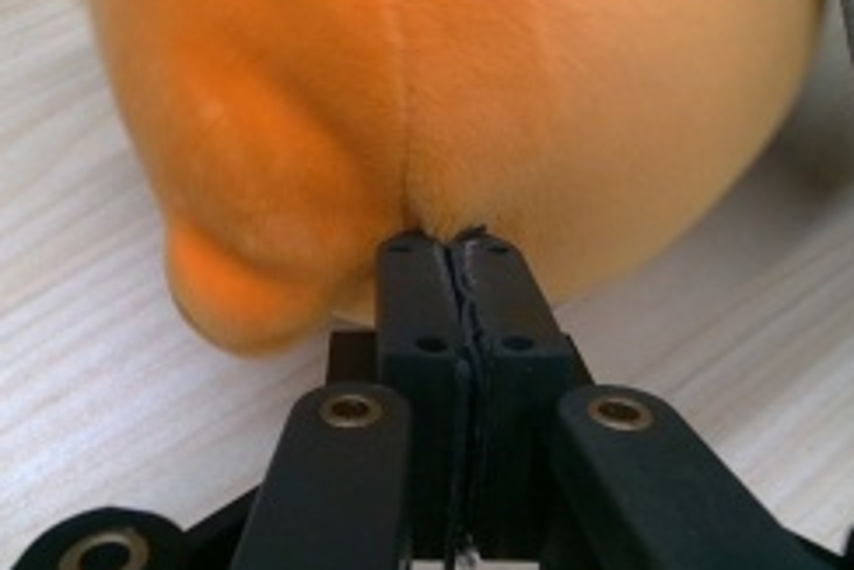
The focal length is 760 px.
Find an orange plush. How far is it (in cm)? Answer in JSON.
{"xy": [446, 36], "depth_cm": 11.0}
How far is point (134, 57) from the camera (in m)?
0.103
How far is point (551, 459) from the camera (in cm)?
7.7
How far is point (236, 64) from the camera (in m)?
0.096
